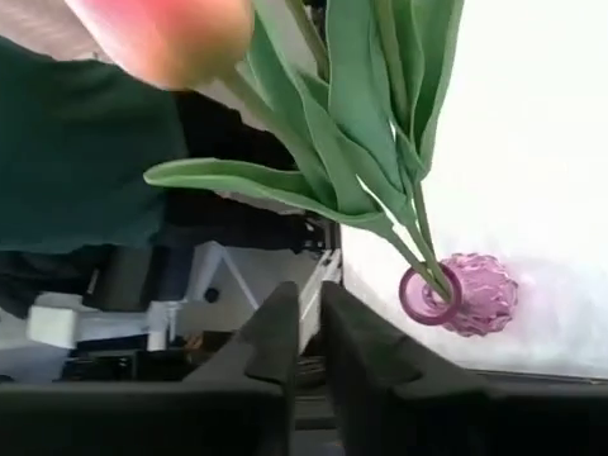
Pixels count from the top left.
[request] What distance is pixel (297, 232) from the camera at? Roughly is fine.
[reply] about 127 cm
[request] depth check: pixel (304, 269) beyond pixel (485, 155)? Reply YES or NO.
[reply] YES
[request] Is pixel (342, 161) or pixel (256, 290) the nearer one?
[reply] pixel (342, 161)
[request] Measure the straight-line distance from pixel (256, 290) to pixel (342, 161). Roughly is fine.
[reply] about 141 cm
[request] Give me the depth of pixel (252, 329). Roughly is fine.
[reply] about 7 cm
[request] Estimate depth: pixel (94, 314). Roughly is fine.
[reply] about 108 cm
